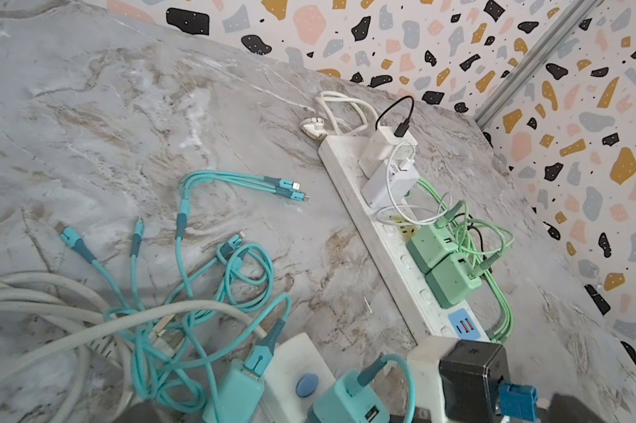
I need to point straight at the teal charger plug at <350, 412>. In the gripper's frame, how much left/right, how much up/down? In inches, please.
0.2 inches to the left, 5.3 inches down
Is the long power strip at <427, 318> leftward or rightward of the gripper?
right
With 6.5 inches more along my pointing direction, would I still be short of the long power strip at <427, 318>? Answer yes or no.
yes
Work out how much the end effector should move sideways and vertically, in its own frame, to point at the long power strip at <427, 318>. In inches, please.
2.9 inches to the right, 7.8 inches down
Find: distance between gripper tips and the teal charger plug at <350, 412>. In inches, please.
6.6 inches
